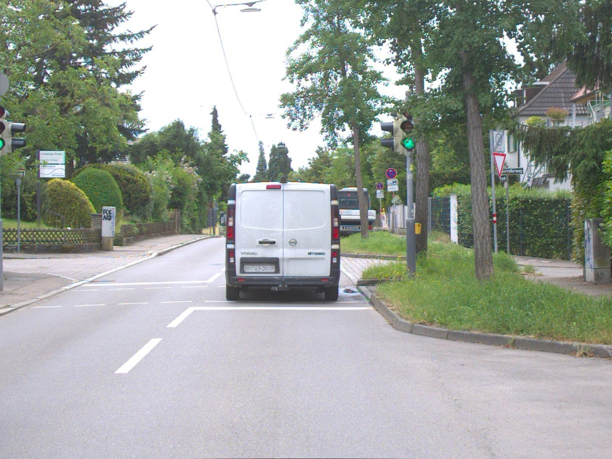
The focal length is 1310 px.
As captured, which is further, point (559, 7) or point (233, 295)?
point (233, 295)

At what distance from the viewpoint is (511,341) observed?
1393 centimetres

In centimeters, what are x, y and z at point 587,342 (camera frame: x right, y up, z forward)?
(285, -114, 1329)

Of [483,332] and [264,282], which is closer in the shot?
[483,332]

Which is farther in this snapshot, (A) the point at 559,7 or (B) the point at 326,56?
(B) the point at 326,56

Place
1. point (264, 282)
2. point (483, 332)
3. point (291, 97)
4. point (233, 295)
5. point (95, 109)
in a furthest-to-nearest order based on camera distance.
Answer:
point (95, 109) > point (291, 97) > point (233, 295) > point (264, 282) > point (483, 332)

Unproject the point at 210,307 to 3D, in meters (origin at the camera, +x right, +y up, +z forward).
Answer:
(-1.46, -1.19, 20.07)

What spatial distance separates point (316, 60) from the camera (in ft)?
143

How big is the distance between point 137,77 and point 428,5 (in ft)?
173

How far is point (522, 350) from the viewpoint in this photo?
13.7 meters

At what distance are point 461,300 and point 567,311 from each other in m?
1.90

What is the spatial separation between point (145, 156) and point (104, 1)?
881 centimetres

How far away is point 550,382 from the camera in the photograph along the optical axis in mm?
11309

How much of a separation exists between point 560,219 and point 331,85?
8863 mm

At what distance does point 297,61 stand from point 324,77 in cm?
144

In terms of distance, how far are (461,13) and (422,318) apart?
402 centimetres

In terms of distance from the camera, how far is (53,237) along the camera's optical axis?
40.3m

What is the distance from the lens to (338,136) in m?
44.0

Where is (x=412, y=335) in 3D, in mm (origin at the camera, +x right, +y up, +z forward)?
(1238, -1222, 15179)

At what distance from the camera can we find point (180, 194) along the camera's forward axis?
66117 millimetres

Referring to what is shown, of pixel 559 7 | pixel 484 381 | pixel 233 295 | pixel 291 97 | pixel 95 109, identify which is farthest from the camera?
pixel 95 109

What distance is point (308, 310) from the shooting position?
19339 millimetres

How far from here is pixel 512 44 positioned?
56.2ft
